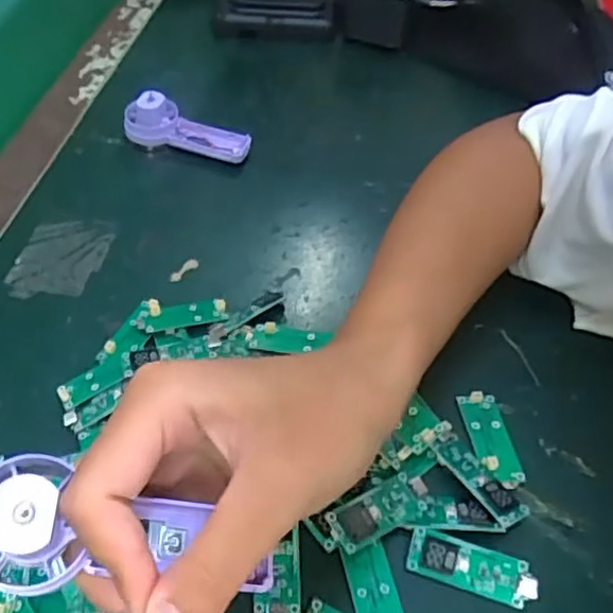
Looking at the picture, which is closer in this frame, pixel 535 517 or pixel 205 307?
pixel 535 517

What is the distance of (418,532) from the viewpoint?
0.982 feet

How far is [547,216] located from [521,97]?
0.227 meters

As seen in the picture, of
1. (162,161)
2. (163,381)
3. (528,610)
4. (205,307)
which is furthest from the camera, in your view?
(162,161)

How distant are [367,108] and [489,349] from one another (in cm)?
23.4

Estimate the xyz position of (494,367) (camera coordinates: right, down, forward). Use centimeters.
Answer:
(9.9, 3.3, 37.1)

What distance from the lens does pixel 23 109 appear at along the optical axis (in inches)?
26.43

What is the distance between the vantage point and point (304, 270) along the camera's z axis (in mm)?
402

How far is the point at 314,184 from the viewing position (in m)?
0.452

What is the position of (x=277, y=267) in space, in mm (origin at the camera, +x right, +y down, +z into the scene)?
(-20, -24, 402)

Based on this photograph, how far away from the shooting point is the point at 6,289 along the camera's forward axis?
36.3 centimetres

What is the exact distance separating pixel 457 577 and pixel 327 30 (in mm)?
451

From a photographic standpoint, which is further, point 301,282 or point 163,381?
point 301,282

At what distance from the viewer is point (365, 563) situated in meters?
0.288

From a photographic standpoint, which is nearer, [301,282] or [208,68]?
[301,282]

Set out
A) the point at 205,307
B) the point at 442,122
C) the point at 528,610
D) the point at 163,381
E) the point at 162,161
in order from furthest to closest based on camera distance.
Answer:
the point at 442,122, the point at 162,161, the point at 205,307, the point at 528,610, the point at 163,381

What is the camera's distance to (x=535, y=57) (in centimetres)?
54.0

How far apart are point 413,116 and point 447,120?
0.026m

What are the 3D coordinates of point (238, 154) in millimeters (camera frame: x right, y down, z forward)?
(-49, -105, 446)

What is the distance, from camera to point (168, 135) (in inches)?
17.79

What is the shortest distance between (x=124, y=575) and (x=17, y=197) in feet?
1.091

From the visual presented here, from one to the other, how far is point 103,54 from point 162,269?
9.88 inches

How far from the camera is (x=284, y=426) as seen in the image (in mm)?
193
